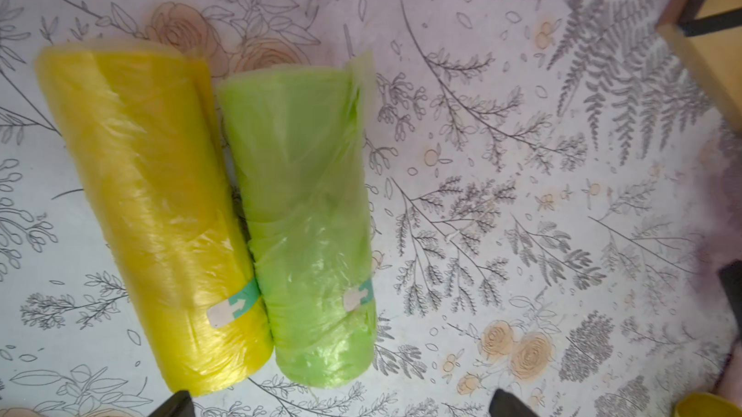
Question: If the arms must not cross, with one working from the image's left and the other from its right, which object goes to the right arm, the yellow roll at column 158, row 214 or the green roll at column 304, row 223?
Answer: the green roll

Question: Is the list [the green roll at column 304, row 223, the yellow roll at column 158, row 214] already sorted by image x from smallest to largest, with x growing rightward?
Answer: no

